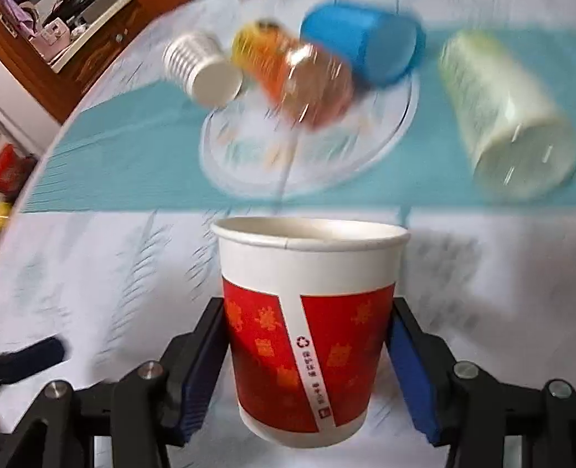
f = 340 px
**Question:** is pixel column 229, row 237 more distant from the lens than pixel column 112, row 361
Write 1 for yes and 0 for no.
**Answer:** 0

**Question:** Which one is less deep in the scene, pixel column 130, row 180 or pixel column 281, row 210?
**Answer:** pixel column 281, row 210

**Question:** More than 20 centimetres between the camera and pixel column 448, row 380? Write 1 for yes and 0 for no.
**Answer:** 0

**Question:** Ranking pixel column 423, row 343 and pixel column 231, row 466 by distance from the camera, which comes out farther?
**Answer:** pixel column 231, row 466

**Question:** For the log: distance between pixel column 112, row 361 and pixel column 281, row 210? [centimeters]
**Answer:** 17.3 centimetres

